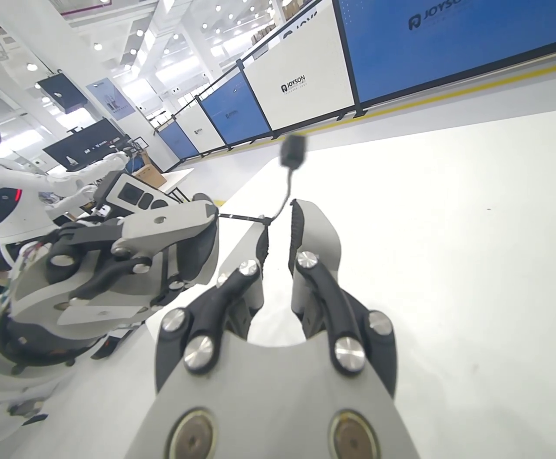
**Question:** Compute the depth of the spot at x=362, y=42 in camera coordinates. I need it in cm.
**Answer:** 186.9 centimetres

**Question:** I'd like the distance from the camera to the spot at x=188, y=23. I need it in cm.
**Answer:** 411.8 centimetres

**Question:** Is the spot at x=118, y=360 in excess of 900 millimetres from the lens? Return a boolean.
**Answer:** true

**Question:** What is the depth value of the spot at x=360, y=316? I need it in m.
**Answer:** 0.071 metres

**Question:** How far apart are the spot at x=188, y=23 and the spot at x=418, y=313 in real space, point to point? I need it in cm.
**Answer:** 619.1 centimetres

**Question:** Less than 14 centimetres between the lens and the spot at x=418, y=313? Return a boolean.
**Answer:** false

